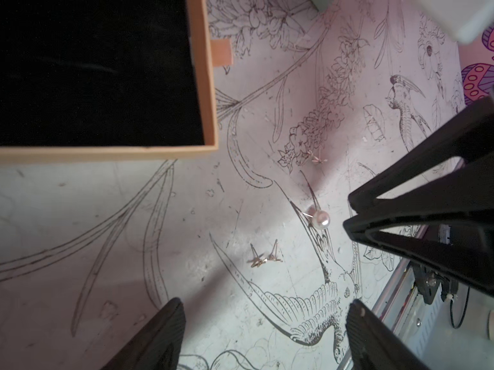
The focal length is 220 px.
Relative to my fingertips, how far to the side is the drawer at (79, 73)? Report lengths in centimetres. Answer: Left by 6.2 centimeters.
What's the distance to the drawer at (79, 73) from the camera position? Report lengths in centimetres. Answer: 7.1 centimeters.
How far is the drawer at (79, 73) from the tool's pointing line, up or down, in the wrist camera image? Report lengths in centimetres. Answer: Up by 8.8 centimeters.
